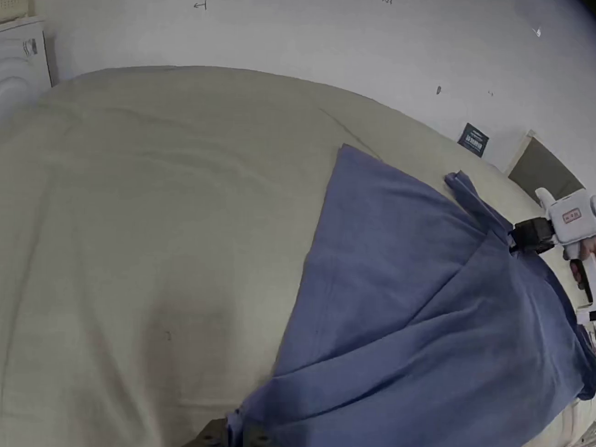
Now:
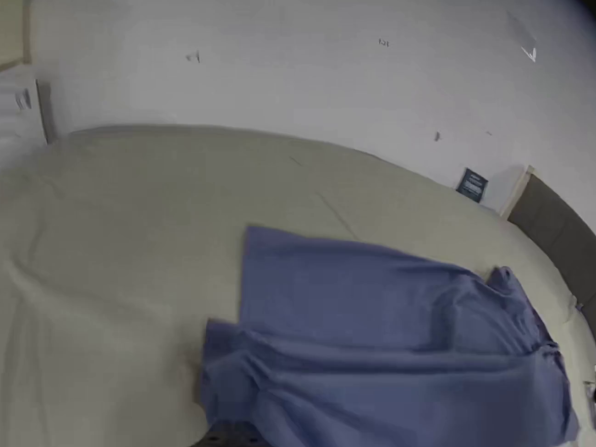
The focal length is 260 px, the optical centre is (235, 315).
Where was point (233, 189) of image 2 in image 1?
[249, 104]
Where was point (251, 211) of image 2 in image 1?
[269, 118]
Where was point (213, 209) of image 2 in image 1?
[235, 115]
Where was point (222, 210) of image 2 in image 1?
[242, 115]
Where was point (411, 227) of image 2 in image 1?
[416, 152]
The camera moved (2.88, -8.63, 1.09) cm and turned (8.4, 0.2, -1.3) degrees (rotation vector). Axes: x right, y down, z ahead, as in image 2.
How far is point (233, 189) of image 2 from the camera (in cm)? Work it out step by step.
Match in image 1: (249, 104)
Lens distortion: too large to triangulate
Depth ≈ 32.4 cm
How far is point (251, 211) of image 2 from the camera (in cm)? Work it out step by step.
Match in image 1: (269, 118)
Lens distortion: too large to triangulate
Depth ≈ 29.9 cm
